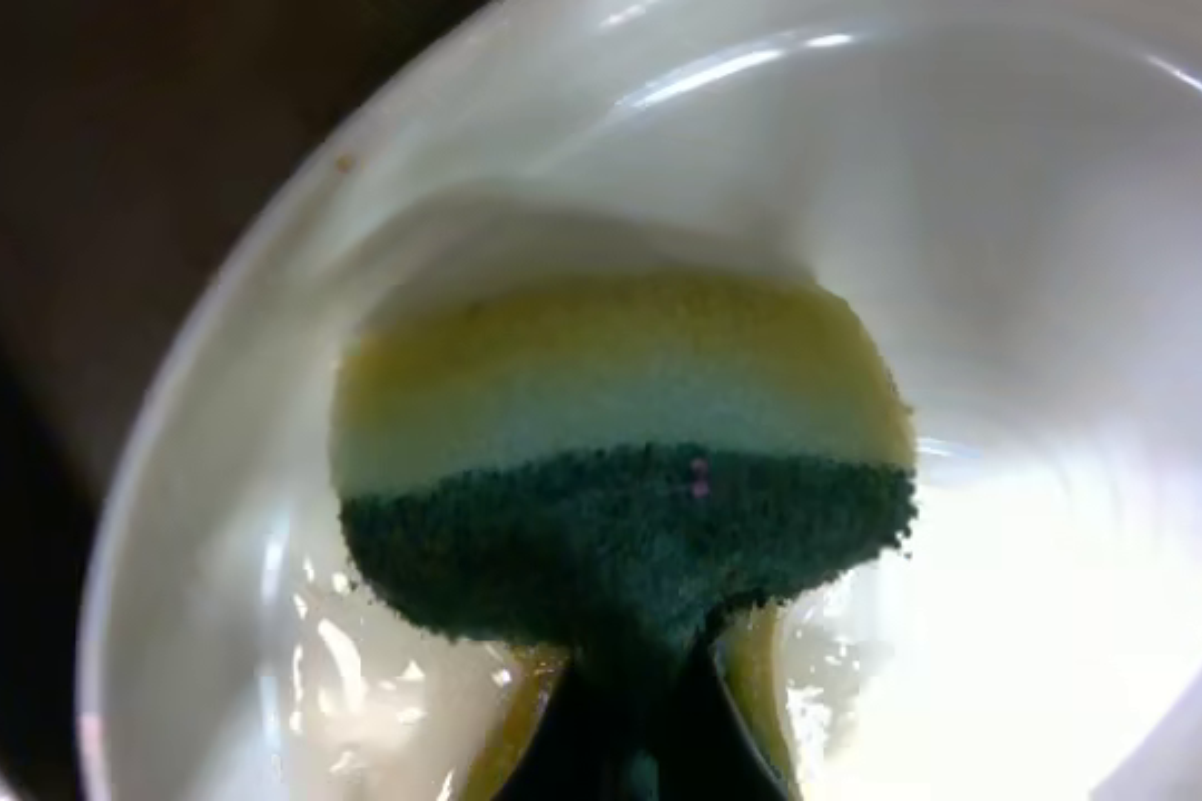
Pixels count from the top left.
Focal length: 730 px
* **the yellow-and-green sponge overall length:** 8 centimeters.
* **the yellow-and-green sponge_width:** 5 centimeters.
* **camera-to-yellow-and-green sponge distance:** 8 centimeters.
